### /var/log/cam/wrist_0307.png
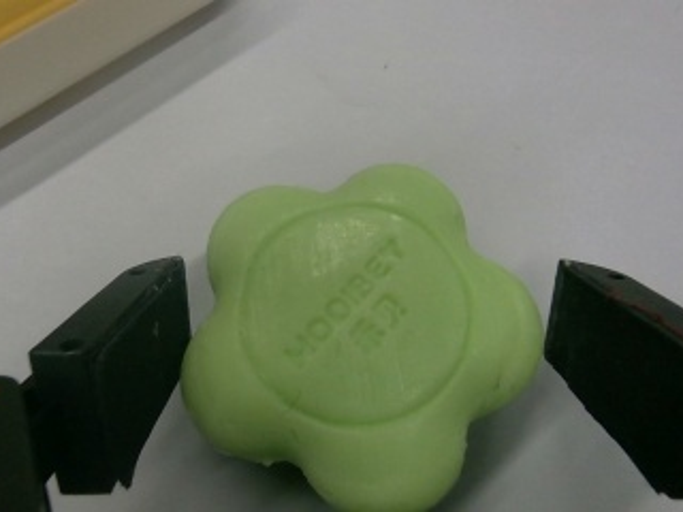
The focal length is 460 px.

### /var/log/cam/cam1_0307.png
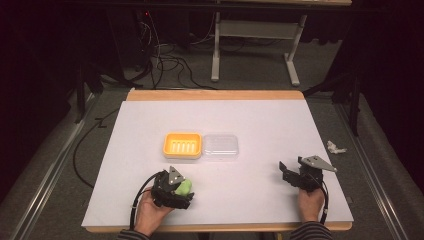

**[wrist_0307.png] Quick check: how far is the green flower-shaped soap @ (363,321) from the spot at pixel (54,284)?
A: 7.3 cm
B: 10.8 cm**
B

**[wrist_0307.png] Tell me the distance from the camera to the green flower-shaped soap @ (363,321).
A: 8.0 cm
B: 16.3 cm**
A

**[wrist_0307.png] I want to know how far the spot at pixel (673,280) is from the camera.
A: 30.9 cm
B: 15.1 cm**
B

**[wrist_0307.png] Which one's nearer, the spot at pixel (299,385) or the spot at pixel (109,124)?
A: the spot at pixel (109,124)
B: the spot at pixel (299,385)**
B

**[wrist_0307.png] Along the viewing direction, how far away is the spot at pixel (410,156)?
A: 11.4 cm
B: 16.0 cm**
B

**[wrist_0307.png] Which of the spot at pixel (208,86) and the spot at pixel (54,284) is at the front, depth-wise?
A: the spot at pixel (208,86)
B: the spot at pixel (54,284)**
B

